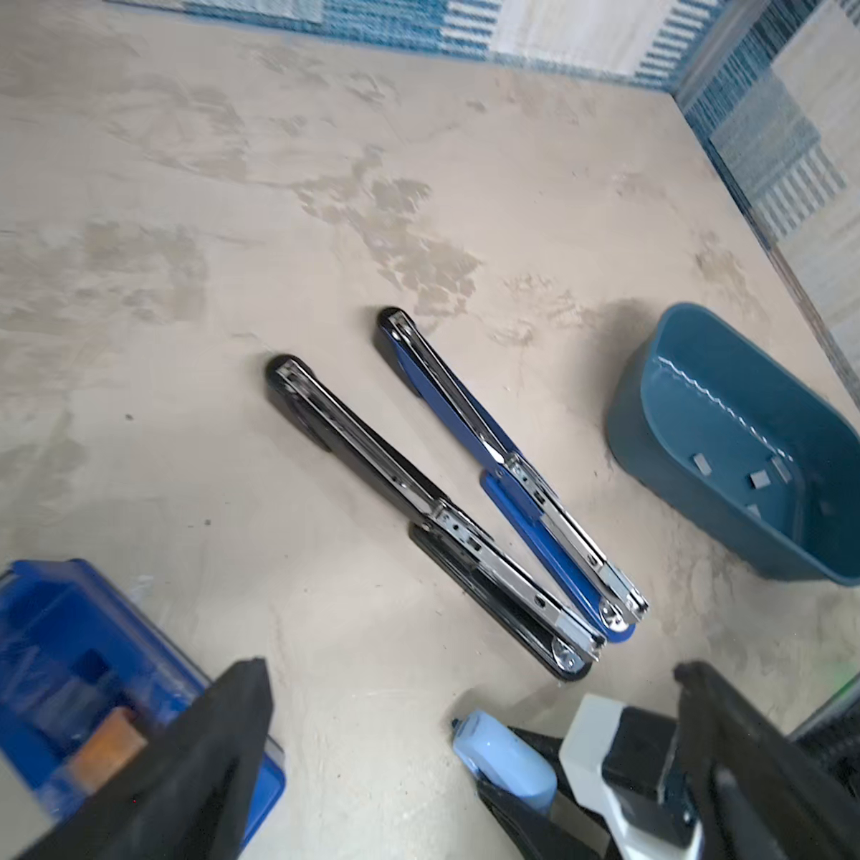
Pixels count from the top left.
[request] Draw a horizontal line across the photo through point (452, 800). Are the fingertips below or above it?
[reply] above
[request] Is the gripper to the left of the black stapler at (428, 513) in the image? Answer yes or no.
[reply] no
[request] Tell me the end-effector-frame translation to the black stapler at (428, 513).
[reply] 2.5 centimeters to the left, then 10.8 centimeters down, then 19.4 centimeters forward
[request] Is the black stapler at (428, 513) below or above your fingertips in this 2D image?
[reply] above
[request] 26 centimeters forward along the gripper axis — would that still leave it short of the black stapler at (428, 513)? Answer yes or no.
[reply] no
